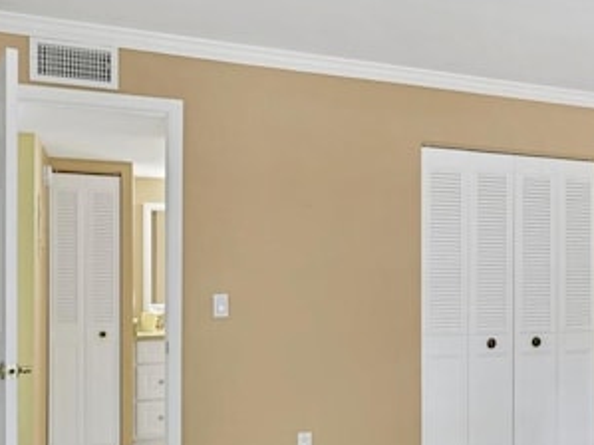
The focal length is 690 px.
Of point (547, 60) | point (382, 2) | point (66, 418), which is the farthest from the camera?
point (66, 418)

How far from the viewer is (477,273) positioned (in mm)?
3790

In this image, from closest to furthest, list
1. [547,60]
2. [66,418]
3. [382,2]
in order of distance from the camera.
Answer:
[382,2] → [547,60] → [66,418]

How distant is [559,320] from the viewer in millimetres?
3894

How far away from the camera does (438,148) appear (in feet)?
12.5

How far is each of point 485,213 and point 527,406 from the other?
3.81ft

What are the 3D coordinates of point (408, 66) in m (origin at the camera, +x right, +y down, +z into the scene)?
(0.60, -0.82, 3.69)

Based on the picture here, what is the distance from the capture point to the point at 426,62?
3.61 m

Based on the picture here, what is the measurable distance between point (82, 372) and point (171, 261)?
81.2 inches

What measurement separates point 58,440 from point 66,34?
2.86m

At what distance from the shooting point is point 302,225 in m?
3.55

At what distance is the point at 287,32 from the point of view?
331cm

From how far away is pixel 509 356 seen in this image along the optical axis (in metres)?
3.81

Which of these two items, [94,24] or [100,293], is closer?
[94,24]

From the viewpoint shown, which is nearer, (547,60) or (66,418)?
(547,60)

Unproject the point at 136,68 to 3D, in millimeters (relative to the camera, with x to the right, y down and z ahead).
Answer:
(-710, -696, 3425)

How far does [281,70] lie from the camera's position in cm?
359

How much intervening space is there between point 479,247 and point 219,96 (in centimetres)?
160

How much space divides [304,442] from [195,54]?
1959 millimetres

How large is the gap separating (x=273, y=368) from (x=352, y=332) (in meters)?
0.45

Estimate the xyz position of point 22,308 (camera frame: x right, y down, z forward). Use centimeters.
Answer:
(-155, 52, 432)

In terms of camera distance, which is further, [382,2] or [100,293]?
[100,293]

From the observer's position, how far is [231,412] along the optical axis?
3378 millimetres
